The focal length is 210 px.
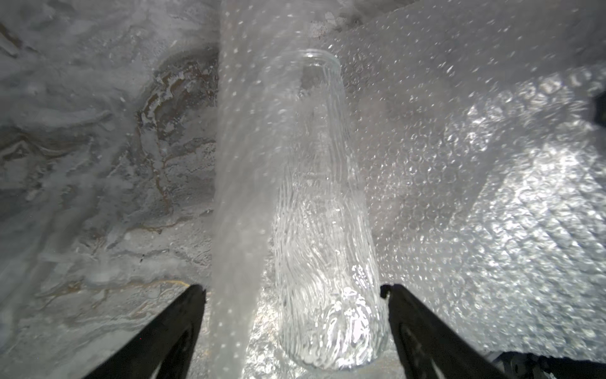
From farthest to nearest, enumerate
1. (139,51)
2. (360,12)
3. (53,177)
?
(360,12) > (139,51) > (53,177)

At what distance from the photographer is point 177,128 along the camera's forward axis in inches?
7.03

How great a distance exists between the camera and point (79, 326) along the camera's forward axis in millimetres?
152

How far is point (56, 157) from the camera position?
0.500 feet

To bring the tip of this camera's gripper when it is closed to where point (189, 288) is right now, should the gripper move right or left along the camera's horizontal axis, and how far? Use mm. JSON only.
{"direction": "left", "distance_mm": 48}

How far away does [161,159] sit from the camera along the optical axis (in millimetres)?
174

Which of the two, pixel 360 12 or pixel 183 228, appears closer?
pixel 183 228

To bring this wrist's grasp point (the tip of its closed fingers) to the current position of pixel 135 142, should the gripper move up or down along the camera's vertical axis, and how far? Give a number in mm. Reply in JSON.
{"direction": "up", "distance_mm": 79}

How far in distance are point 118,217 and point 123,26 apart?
142mm

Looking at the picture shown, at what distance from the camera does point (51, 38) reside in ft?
0.506

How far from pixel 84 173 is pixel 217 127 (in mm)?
101

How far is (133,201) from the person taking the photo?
16.6 cm

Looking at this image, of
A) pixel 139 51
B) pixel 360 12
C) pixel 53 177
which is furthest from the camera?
pixel 360 12

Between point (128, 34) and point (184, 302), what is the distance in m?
0.199

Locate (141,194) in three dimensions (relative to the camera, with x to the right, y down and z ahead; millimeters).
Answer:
(-125, 10, 168)

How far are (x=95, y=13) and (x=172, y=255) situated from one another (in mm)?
187

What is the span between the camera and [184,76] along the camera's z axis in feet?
0.597

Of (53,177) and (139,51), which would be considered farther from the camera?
(139,51)

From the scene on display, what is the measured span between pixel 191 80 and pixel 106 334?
0.196 metres

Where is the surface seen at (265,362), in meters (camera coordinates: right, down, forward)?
(-0.029, 0.150, 0.187)

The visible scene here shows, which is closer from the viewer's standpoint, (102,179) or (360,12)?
(102,179)

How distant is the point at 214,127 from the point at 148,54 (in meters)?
0.073

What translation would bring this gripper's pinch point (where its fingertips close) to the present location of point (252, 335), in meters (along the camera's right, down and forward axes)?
(-0.040, 0.075, 0.088)

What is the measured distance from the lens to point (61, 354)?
0.485ft

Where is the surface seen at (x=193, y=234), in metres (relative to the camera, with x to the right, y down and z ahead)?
(-0.088, 0.043, 0.179)

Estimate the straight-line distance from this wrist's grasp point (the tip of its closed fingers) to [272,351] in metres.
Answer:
0.132

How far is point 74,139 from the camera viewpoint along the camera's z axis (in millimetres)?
156
